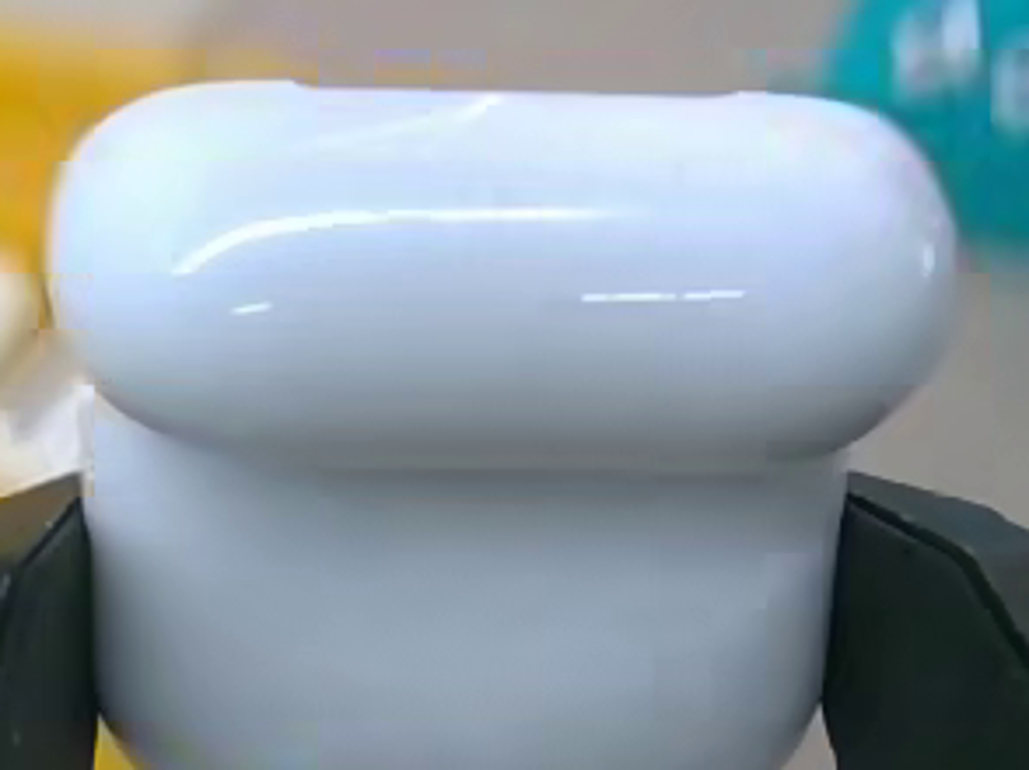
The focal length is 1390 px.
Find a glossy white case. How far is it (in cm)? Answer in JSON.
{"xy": [484, 386], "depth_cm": 7.5}
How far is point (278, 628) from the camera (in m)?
0.09
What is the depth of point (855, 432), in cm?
7.9
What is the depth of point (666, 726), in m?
0.09
